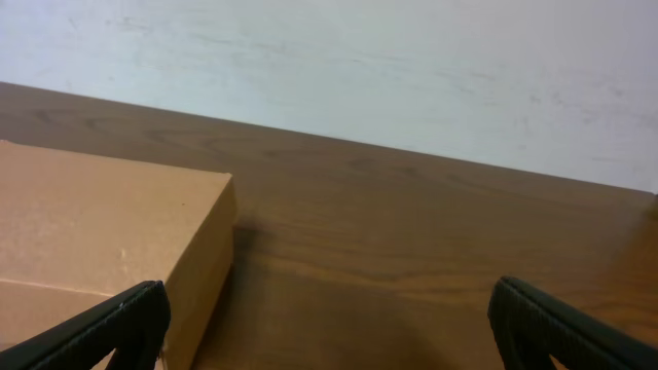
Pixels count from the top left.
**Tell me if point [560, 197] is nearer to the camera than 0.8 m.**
yes

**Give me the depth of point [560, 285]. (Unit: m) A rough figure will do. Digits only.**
0.36

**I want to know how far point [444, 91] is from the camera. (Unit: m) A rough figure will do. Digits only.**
0.56

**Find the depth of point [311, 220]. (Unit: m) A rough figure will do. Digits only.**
0.40

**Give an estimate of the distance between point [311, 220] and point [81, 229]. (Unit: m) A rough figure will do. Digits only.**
0.24

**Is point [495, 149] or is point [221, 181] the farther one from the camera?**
point [495, 149]

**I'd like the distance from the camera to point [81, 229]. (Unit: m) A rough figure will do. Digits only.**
0.19

